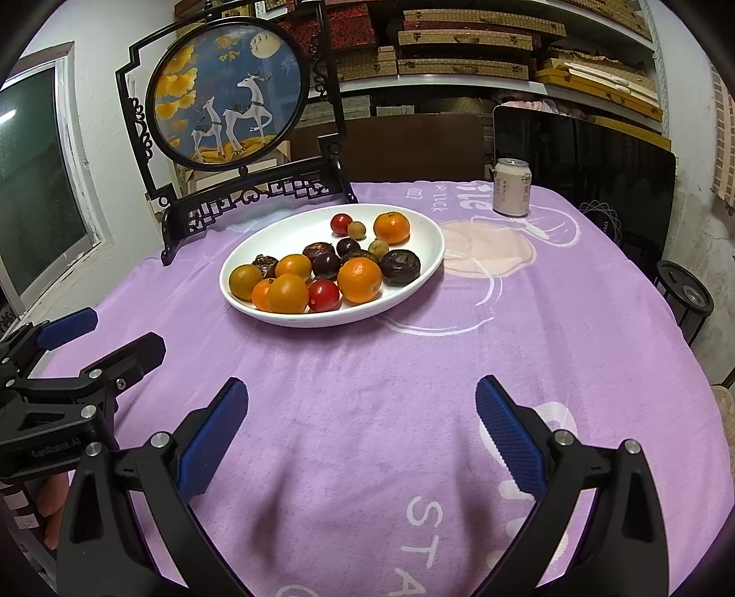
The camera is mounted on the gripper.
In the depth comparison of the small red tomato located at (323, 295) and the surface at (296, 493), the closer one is the surface at (296, 493).
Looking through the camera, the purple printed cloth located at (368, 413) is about 18.2 cm away.
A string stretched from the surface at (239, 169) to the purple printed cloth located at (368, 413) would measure 48.1 cm.
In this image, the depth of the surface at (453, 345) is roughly 21.9 cm.
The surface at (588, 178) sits 79.5 cm from the camera.
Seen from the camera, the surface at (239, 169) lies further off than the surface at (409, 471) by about 30.7 cm.
